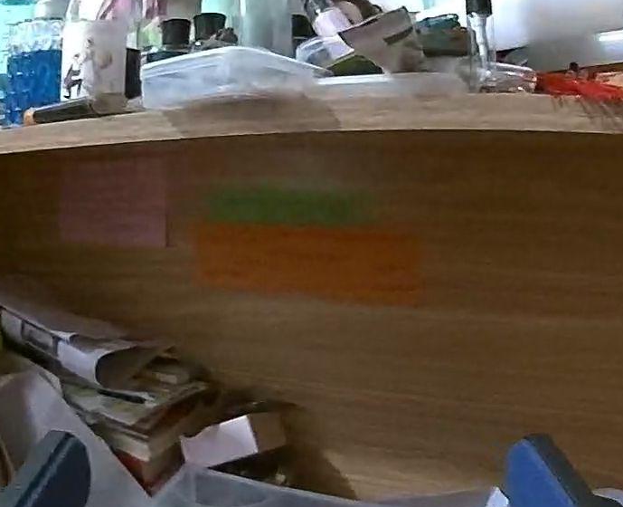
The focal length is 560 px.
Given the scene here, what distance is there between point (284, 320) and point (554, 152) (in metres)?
0.270

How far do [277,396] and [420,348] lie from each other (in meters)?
0.144

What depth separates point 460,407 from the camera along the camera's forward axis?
0.450 m

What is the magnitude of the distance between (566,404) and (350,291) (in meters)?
0.208

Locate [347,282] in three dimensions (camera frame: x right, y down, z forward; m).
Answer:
(0.030, 0.024, 0.469)

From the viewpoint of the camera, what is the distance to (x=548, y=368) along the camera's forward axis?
41.9cm

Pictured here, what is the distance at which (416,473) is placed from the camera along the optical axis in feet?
1.544

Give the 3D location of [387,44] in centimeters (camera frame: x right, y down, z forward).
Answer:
(3.0, -8.2, 20.8)

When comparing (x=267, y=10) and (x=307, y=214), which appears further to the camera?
(x=307, y=214)

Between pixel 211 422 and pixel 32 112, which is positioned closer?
pixel 32 112

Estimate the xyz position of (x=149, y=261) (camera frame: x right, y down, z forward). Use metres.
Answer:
(-0.159, 0.006, 0.534)

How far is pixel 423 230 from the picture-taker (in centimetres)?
44.0

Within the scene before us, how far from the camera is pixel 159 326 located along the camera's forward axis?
54.2 centimetres

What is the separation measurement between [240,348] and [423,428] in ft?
0.604

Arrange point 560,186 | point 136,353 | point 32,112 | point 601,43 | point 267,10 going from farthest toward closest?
point 136,353 > point 560,186 > point 267,10 > point 32,112 > point 601,43

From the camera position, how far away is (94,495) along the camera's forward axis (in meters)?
0.411

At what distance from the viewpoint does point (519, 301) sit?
421 mm

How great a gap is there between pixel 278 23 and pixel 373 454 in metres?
0.368

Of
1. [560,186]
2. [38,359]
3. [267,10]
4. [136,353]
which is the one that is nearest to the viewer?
[267,10]

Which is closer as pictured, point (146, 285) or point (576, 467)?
point (576, 467)

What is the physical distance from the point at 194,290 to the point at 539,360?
0.317 meters

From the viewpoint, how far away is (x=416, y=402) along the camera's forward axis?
463 mm

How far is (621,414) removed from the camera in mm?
400
